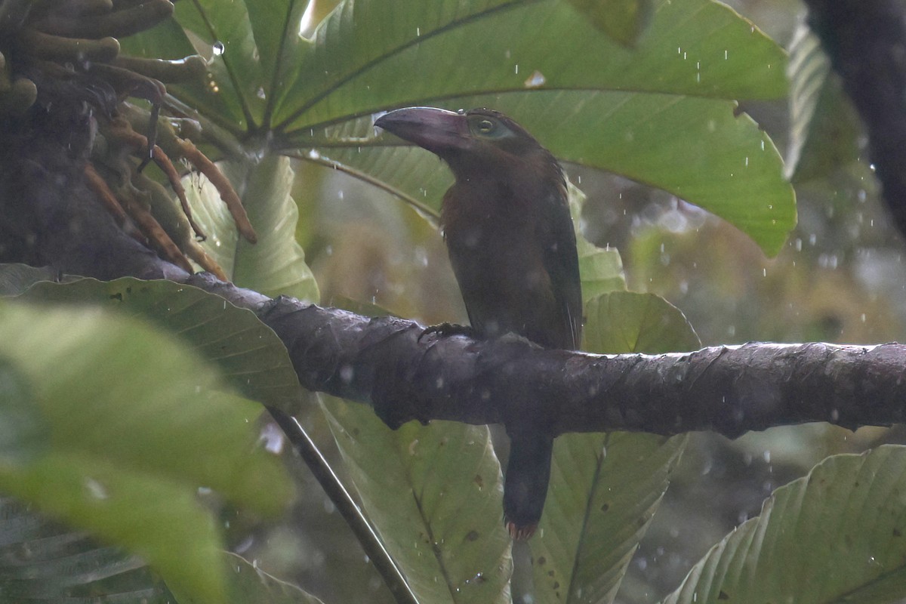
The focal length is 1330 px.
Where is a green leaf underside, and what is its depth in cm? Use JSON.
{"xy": [611, 145], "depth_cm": 96.8}
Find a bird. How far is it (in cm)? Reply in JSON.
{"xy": [506, 255], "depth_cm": 110.6}
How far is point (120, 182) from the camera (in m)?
0.86
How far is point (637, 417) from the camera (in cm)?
72.8
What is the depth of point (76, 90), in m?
0.82
